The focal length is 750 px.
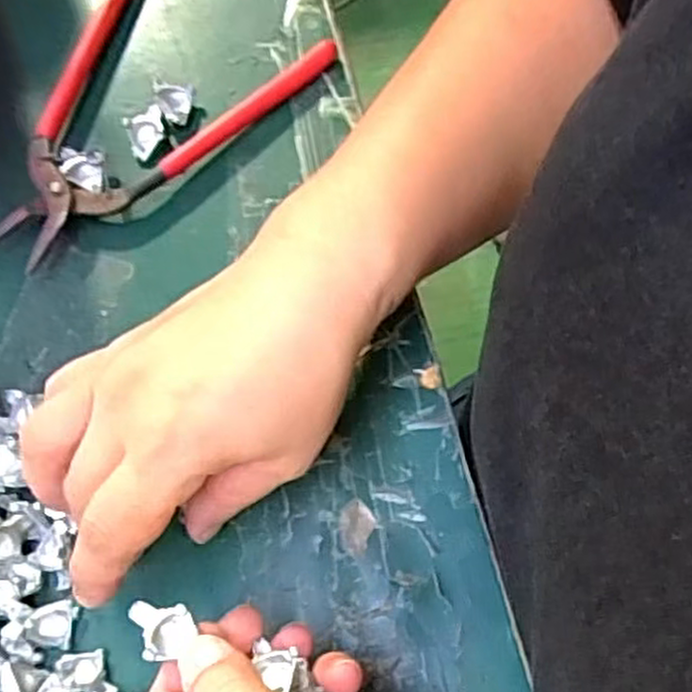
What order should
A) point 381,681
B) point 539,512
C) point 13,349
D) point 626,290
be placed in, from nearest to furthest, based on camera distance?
point 626,290 → point 539,512 → point 381,681 → point 13,349

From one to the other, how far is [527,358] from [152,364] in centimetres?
11.7

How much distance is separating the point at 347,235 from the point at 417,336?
0.233 ft

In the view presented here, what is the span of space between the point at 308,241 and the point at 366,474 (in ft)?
0.308

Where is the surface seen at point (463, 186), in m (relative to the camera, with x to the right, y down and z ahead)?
(0.042, -0.053, 0.271)

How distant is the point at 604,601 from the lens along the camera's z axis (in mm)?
170

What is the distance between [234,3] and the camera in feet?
1.292

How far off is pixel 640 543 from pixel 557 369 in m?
0.050

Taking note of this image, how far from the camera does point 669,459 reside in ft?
0.516

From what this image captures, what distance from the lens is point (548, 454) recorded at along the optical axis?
0.634ft

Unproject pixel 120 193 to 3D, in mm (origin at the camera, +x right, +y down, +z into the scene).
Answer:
(-93, -61, 347)

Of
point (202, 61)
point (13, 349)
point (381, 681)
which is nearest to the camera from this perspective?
point (381, 681)

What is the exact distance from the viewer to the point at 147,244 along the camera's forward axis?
0.348 m

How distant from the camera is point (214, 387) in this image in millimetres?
234

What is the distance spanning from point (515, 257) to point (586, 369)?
1.66 inches

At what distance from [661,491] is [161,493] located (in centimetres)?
14.7

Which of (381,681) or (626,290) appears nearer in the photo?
(626,290)

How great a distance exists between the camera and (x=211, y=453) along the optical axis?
0.767 feet

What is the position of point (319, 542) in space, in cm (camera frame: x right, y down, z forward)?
(-1.0, 7.7, 28.8)

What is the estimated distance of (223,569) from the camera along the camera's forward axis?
28.9 cm

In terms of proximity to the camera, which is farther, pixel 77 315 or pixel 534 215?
pixel 77 315

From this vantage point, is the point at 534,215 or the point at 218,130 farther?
the point at 218,130

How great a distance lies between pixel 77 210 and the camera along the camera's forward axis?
349 millimetres
